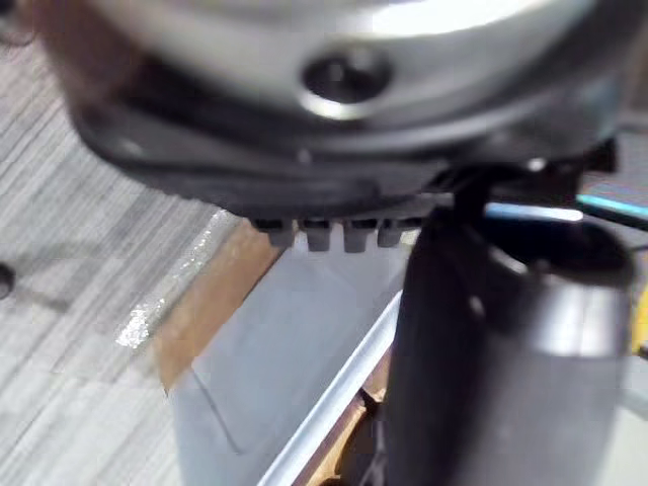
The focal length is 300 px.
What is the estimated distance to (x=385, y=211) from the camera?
0.244 feet

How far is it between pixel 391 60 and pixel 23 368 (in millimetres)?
1005

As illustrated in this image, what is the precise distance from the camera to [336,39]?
38 mm

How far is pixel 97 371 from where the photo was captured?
2.477 ft

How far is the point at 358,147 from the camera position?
0.146 ft

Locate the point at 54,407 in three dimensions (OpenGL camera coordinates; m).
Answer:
(-0.699, -0.367, -0.735)

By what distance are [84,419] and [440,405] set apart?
1.07 m

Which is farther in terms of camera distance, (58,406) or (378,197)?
(58,406)

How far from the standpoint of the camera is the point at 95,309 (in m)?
0.71

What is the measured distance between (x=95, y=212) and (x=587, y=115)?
82.5 cm

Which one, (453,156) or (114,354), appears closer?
(453,156)

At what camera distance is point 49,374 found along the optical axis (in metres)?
0.71

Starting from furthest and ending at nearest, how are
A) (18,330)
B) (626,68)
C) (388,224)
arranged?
1. (18,330)
2. (388,224)
3. (626,68)

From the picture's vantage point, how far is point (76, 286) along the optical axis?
0.68 metres

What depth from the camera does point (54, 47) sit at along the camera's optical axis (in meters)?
0.04

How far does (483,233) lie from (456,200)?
0.01 metres

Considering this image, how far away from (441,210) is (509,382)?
0.03 meters

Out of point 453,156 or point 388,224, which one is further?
point 388,224

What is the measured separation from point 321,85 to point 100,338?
3.028ft

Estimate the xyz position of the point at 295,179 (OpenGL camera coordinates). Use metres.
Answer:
(-0.007, 0.013, -0.051)

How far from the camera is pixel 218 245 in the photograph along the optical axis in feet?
2.56

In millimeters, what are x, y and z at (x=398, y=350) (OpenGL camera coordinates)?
(14, -21, -68)

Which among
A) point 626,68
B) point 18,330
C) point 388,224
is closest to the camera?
point 626,68
